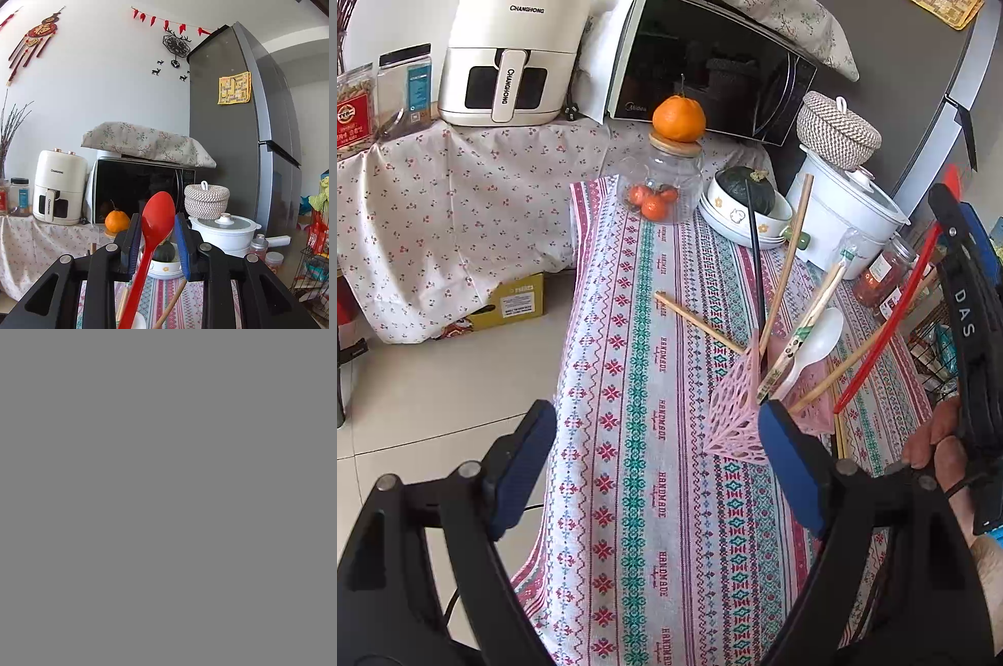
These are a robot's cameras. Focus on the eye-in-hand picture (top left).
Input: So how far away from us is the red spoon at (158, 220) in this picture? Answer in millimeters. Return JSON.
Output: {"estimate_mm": 117}
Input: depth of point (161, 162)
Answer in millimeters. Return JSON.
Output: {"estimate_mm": 656}
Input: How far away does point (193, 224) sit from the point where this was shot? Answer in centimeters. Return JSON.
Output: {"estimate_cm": 46.4}
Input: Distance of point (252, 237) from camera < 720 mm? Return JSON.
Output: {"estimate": true}
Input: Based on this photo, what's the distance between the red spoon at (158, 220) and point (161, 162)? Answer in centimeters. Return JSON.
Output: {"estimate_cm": 54.2}
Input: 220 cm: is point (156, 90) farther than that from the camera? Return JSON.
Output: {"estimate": false}
